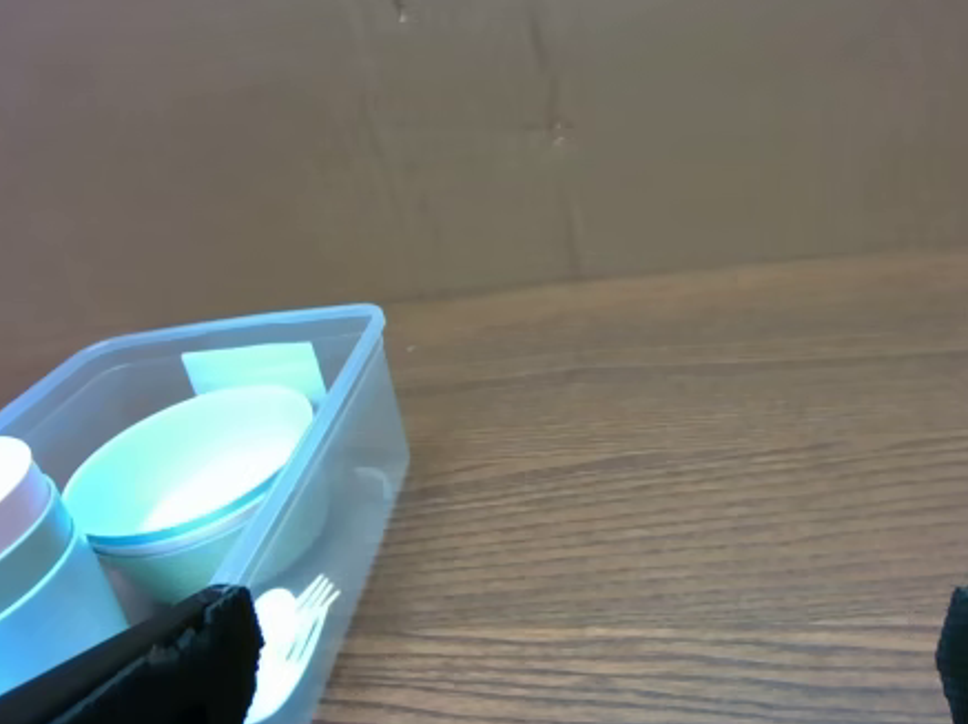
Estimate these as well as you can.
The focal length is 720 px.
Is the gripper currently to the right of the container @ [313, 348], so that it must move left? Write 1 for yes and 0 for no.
1

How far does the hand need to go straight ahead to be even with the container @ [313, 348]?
0.303 metres.

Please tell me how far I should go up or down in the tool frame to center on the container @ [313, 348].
Down by 0.091 metres.

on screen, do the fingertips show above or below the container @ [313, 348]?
Below.

